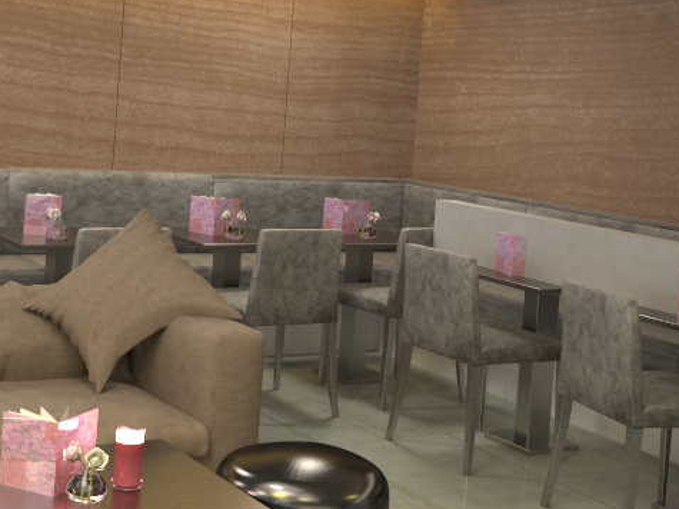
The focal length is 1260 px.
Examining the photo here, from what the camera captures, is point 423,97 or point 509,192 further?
point 423,97

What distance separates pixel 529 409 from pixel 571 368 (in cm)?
85

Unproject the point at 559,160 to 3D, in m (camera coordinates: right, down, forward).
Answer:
(1.06, -0.46, 6.16)

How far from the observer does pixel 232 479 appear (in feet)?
9.84

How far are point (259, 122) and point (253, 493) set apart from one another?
3807 mm

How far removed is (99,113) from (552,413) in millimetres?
2510

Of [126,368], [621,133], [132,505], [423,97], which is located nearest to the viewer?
[132,505]

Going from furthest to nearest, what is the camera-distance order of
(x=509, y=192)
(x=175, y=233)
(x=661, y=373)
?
(x=509, y=192) > (x=175, y=233) > (x=661, y=373)

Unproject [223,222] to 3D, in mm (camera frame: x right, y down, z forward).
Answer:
(-502, -140, 5479)

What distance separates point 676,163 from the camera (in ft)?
18.2

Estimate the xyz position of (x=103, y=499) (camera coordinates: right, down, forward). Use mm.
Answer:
(-501, 515, 2739)

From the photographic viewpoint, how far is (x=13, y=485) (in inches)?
110

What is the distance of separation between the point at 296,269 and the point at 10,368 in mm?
1562

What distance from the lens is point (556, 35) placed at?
6.15 metres

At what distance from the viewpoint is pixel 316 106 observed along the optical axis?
22.0ft

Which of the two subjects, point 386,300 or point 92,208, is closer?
point 386,300

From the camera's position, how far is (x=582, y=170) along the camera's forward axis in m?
6.03

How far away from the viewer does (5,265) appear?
17.8 feet

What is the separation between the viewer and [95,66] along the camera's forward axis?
5.99 meters

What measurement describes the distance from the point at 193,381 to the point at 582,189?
2.97m

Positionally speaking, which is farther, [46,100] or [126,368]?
[46,100]

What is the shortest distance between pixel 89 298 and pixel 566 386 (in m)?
1.58

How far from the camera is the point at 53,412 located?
3431 mm
